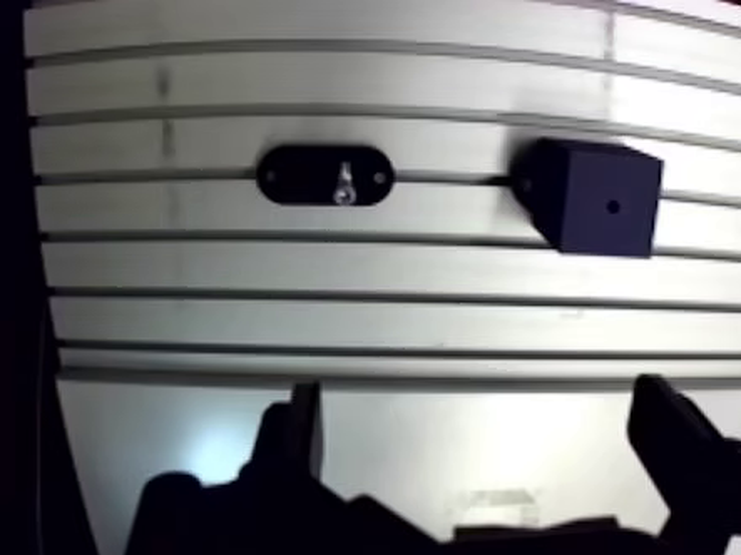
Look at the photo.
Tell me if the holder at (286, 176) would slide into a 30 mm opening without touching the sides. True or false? false
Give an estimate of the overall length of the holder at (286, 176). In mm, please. Lengthwise, the holder at (286, 176) comes in at around 107 mm.
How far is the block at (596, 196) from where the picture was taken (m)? Looking through the camera, the block at (596, 196) is about 0.425 m away.
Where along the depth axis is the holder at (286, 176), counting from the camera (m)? The holder at (286, 176) sits 0.471 m from the camera.
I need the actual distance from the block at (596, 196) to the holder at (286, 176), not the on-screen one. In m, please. The distance of the block at (596, 196) from the holder at (286, 176) is about 0.226 m.
